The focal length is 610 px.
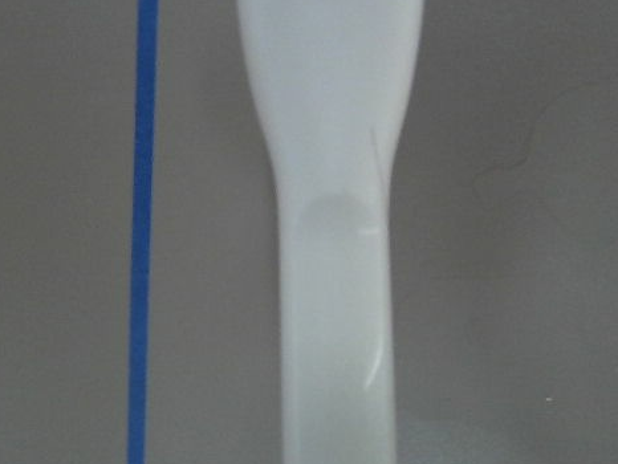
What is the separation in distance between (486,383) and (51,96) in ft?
0.858

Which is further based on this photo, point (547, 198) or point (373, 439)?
point (547, 198)

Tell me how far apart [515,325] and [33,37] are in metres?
0.276

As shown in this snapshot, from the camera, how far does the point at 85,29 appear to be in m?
0.300

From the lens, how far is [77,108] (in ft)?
1.025

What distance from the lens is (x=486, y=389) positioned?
0.966 ft

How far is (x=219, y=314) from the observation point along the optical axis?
1.056 feet

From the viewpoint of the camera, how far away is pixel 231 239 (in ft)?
1.013

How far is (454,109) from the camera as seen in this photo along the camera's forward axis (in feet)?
0.871

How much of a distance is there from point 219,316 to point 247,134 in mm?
97

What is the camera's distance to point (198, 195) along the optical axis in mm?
307

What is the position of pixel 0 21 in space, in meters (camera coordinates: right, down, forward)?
(-0.161, -0.110, 0.311)

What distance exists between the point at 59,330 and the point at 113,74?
15.2 cm

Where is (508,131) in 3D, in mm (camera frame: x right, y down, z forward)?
(84, -42, 262)

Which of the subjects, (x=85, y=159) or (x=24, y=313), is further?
(x=24, y=313)

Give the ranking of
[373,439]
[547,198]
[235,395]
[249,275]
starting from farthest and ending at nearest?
[235,395], [249,275], [547,198], [373,439]

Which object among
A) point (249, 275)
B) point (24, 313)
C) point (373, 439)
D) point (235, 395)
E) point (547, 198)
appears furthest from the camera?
point (24, 313)

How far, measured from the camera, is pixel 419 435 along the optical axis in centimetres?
30.9

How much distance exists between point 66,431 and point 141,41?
0.236 m

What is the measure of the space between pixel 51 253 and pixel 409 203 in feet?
0.659

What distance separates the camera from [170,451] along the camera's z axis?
0.352 meters

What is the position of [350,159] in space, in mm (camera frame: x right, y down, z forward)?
(10, -17, 142)
